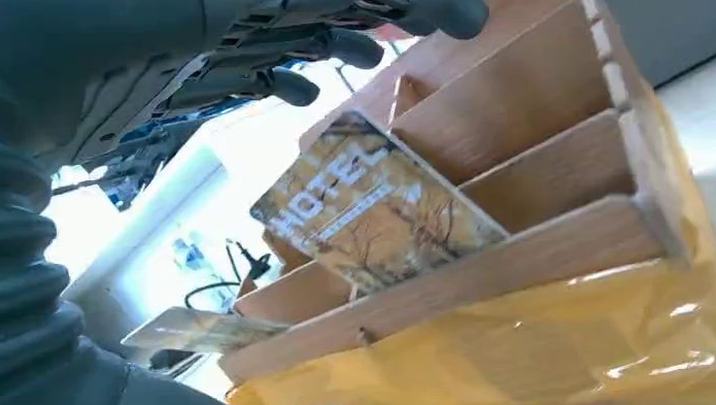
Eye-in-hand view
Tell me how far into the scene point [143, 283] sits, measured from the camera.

Estimated at 1155 mm.

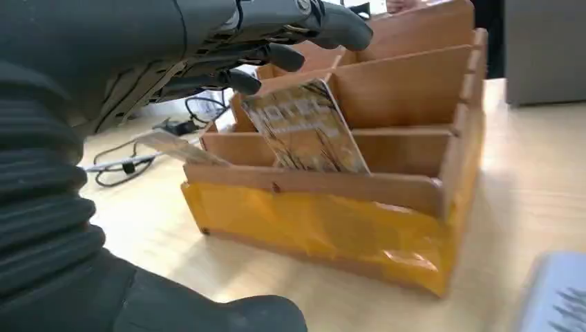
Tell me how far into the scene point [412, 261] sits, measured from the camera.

Estimated at 160 mm.

